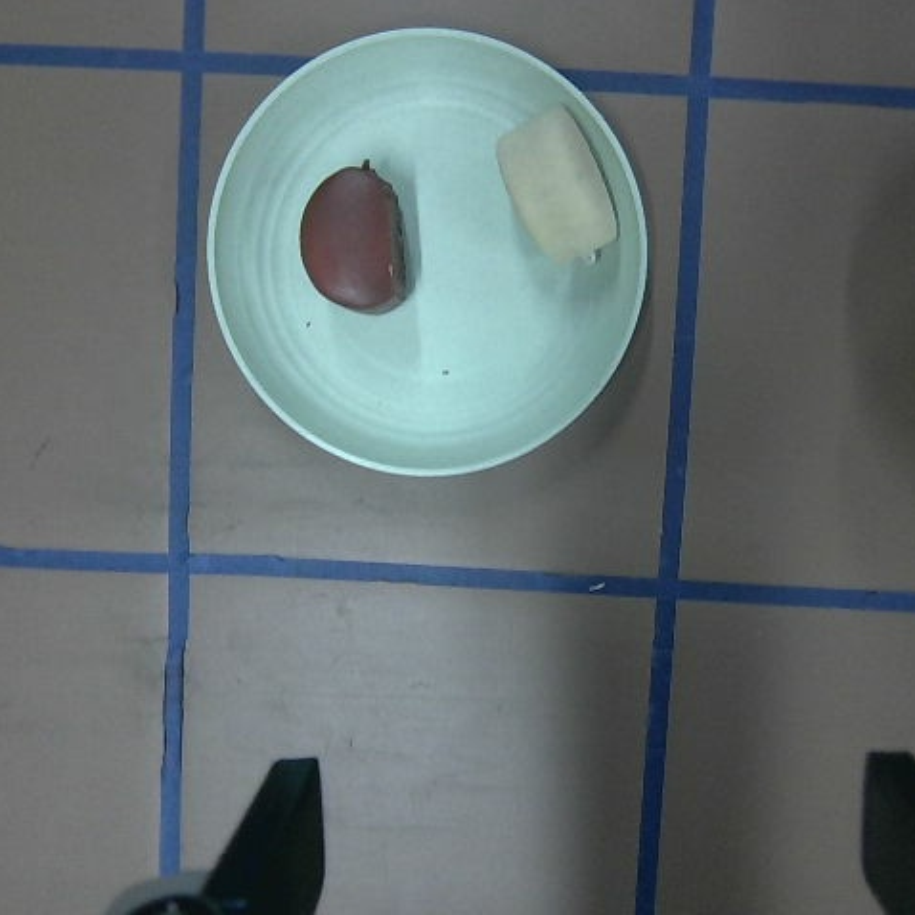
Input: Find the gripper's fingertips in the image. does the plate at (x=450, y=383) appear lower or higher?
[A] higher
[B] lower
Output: [A] higher
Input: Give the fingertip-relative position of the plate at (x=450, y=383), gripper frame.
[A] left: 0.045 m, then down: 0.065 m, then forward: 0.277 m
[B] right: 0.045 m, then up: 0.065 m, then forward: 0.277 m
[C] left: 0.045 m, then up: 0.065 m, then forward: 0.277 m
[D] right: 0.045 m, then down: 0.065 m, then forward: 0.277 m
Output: [C] left: 0.045 m, then up: 0.065 m, then forward: 0.277 m
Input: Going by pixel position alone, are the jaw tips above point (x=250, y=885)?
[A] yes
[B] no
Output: [A] yes
